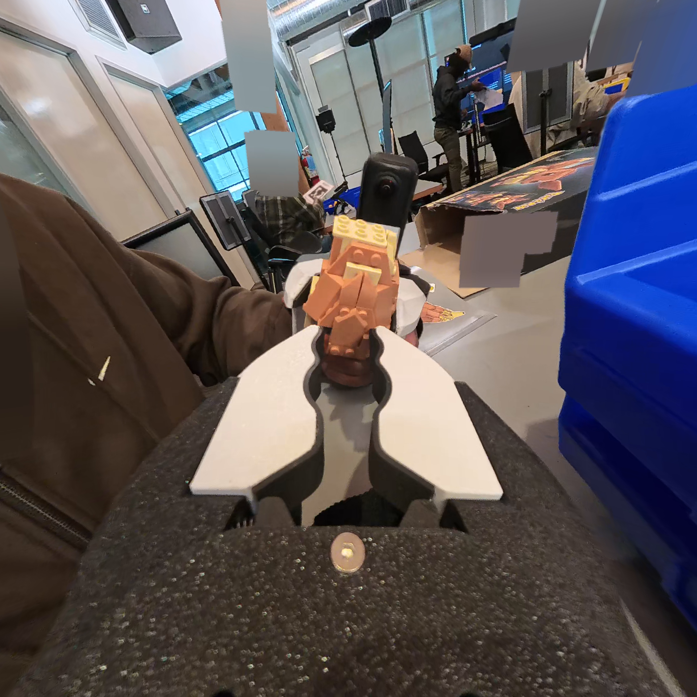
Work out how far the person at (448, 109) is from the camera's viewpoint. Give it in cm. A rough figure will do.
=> Somewhere near 331 centimetres.
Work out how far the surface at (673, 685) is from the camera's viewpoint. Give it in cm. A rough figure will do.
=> Somewhere near 11 centimetres.
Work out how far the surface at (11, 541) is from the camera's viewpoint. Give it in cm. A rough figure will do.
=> Somewhere near 18 centimetres.
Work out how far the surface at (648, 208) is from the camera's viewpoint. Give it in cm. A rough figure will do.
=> Somewhere near 10 centimetres.
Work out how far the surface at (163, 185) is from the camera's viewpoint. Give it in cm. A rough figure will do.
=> Somewhere near 281 centimetres.
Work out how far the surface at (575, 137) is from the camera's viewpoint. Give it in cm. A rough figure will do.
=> Somewhere near 185 centimetres.
